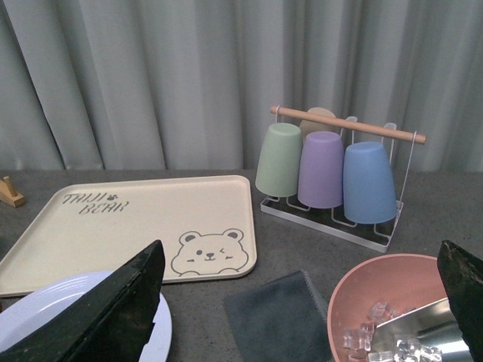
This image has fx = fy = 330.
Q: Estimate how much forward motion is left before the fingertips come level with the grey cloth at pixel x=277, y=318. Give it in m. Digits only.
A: 0.186
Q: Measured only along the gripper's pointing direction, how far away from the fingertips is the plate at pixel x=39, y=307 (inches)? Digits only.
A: 7.7
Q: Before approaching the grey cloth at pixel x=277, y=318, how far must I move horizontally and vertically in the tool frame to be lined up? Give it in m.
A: right by 0.003; down by 0.285
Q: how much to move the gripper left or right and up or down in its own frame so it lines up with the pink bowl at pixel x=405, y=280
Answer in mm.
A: right by 149; down by 225
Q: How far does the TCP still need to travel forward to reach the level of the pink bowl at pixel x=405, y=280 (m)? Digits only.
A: 0.191
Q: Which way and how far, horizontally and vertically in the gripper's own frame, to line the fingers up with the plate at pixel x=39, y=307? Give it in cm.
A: left by 29.2; down by 27.9
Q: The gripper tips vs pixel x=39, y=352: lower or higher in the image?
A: higher
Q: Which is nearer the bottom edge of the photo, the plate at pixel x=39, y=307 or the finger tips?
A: the plate at pixel x=39, y=307
